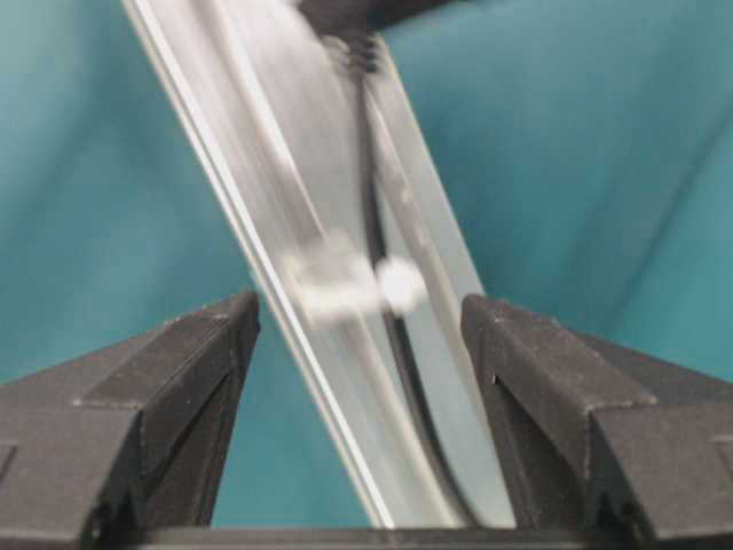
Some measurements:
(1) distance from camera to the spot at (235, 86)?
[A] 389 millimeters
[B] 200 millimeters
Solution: B
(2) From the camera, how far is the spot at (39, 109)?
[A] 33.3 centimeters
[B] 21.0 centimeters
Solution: B
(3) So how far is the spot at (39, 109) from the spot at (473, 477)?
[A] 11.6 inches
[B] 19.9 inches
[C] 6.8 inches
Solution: C
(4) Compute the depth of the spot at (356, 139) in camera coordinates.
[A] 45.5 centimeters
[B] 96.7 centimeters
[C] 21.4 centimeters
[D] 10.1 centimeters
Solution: C
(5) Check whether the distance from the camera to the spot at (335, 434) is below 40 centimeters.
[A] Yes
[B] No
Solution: A
